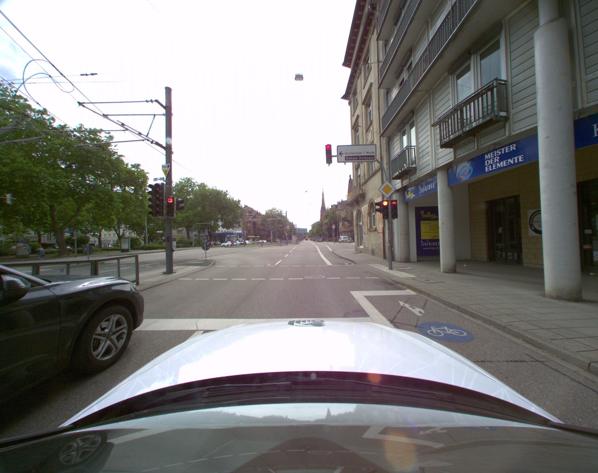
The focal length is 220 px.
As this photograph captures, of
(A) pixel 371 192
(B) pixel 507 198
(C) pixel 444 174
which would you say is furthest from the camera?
(A) pixel 371 192

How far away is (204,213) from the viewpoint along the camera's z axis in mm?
76681

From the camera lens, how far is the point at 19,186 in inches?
889

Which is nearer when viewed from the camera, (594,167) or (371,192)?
(594,167)

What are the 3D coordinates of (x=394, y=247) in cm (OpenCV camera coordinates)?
(514, 69, 1261)

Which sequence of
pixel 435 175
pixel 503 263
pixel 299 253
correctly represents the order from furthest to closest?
pixel 299 253
pixel 503 263
pixel 435 175

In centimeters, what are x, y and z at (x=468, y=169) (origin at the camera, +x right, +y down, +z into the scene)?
(539, -211, 727)

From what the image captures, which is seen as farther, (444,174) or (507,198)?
(507,198)

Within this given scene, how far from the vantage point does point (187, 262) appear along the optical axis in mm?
14570

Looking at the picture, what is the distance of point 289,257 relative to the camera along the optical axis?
1752 cm

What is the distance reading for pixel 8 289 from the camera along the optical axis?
176 centimetres

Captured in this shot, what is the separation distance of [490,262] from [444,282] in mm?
5952

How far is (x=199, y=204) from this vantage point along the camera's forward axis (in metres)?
69.9

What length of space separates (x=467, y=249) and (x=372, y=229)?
5.54 meters

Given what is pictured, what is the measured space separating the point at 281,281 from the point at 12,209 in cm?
4487

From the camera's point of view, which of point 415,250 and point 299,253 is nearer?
point 415,250

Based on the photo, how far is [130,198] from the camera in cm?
3365

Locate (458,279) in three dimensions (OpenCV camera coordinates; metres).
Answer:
(4.80, 1.36, 6.90)

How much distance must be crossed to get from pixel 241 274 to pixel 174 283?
95.0 inches

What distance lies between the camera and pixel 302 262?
13.6m

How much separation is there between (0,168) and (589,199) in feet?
152

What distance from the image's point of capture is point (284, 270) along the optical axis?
1029 centimetres

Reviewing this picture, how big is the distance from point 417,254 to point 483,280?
5711 mm
